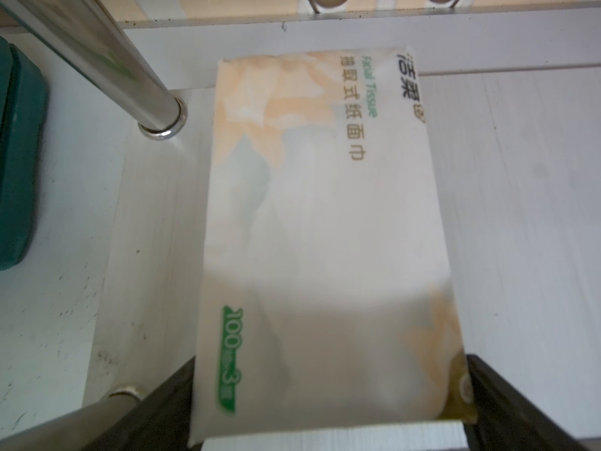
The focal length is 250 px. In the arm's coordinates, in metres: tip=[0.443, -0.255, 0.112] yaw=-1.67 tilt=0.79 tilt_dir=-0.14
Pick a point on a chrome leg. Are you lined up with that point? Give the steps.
Chrome leg: pixel (113, 66)
Where the gripper would land if lowered straight down: (336, 366)
Offset right in the image ~ -0.106 m
Offset up in the image ~ 0.123 m
Image right, in the arm's axes = (cos(yaw), sin(yaw)) = (cos(-1.67), sin(-1.67)) = (-0.099, -0.995)
Image up, in the arm's axes = (-sin(yaw), cos(yaw)) = (0.995, -0.099)
Move = offset right * image right + offset up * image up = -0.106 * (-0.099, -0.995) + 0.123 * (0.995, -0.099) = (0.133, 0.093) m
New position = tip + move = (0.443, -0.255) + (0.133, 0.093) = (0.576, -0.162) m
Length of the move = sqrt(0.133**2 + 0.093**2) = 0.162 m
Lined up (within 0.02 m)? 0.162 >= 0.02, so no
